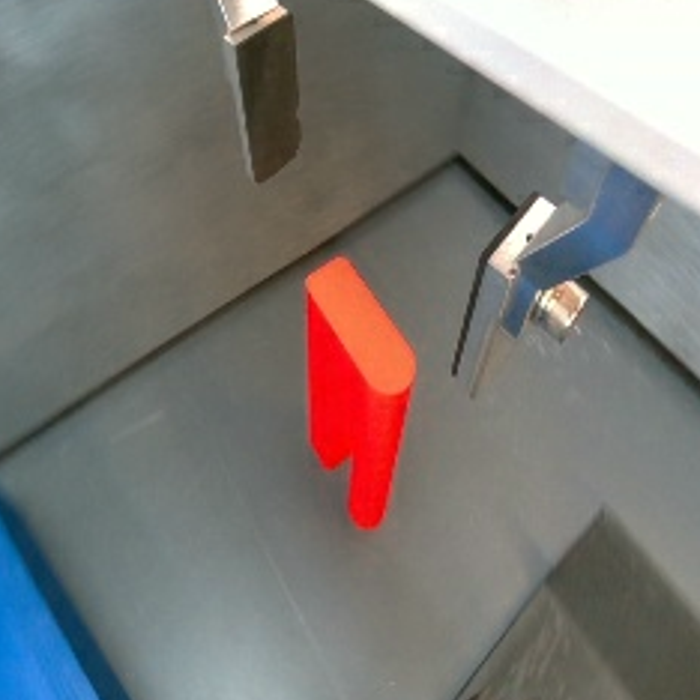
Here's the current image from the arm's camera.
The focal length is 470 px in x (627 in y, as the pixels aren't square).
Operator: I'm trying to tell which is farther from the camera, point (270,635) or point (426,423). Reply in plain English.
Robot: Point (426,423), it's more distant.
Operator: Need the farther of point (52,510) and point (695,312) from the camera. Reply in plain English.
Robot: Point (695,312) is the more distant one.
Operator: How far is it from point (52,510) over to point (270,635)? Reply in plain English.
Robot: ~5.0 in
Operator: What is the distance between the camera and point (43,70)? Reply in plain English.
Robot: 9.4 in from the camera.
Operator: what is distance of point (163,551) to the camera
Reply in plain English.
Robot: It's roughly 9.2 in from the lens.
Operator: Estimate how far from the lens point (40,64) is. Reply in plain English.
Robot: Around 9.3 in.
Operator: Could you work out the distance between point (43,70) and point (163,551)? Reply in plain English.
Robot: About 7.8 in.
